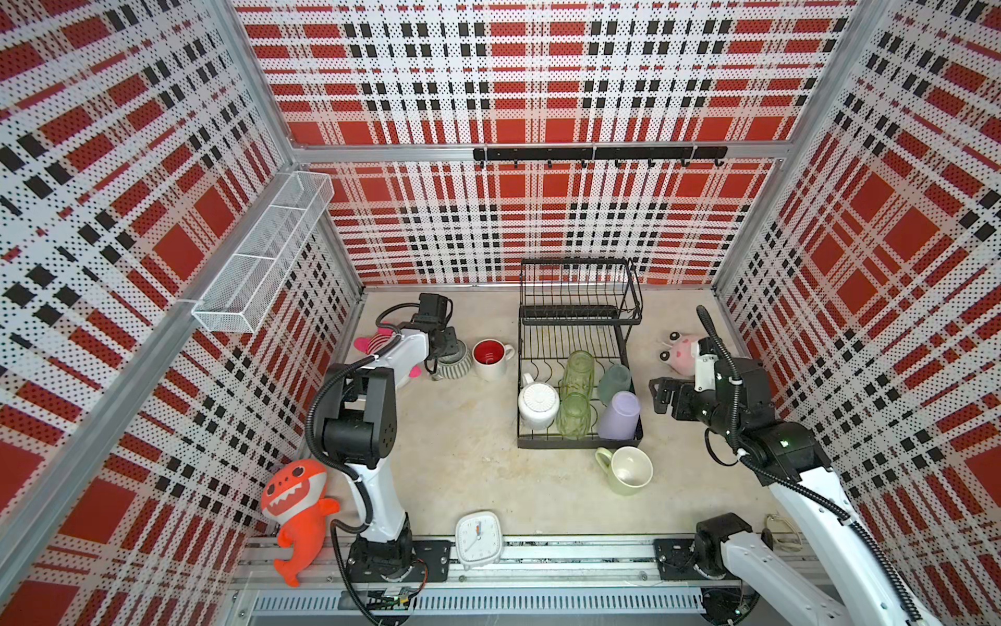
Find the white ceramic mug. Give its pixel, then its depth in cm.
(539, 402), 85.3 cm
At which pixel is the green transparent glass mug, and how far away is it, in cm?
(573, 416), 84.8 cm
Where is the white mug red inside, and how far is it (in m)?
(490, 357), 1.034 m
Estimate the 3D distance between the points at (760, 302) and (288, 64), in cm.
127.7
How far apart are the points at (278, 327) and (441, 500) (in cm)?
54.5
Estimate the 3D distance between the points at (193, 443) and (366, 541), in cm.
34.4
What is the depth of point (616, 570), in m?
0.75
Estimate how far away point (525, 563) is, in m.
0.76
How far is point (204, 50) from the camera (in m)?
0.69
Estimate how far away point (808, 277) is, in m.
0.89
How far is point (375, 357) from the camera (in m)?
0.57
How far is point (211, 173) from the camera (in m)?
0.70
